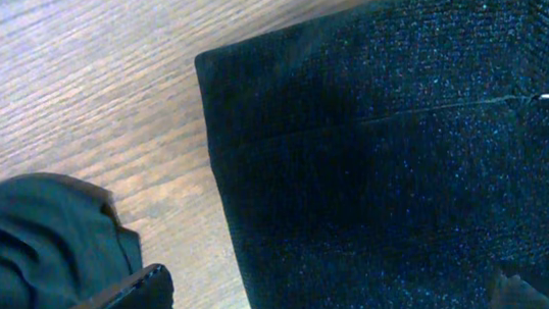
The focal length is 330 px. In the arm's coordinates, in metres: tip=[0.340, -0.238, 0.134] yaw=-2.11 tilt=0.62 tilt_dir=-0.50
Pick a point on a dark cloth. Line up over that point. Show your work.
Dark cloth: pixel (67, 253)
Going straight down, the gripper lands at: (325, 243)
Gap right in the picture ≈ -0.179 m
Gap up in the picture ≈ -0.009 m
Picture right, in the arm's axes = (cos(yaw), sin(yaw)) = (cos(-2.11), sin(-2.11)) = (-0.513, -0.858)
Picture up, in the arm's axes = (-sin(yaw), cos(yaw)) = (0.858, -0.513)
Move = gap right × picture right + gap up × picture up = -0.179 × (-0.513, -0.858) + (-0.009) × (0.858, -0.513) = (0.084, 0.158) m
Target = tip + move = (0.340, -0.238) + (0.084, 0.158) = (0.424, -0.080) m
Length of the move = √(0.084² + 0.158²) = 0.179 m
Lined up before moving (within 0.02 m)? 0.179 ≥ 0.02, so no
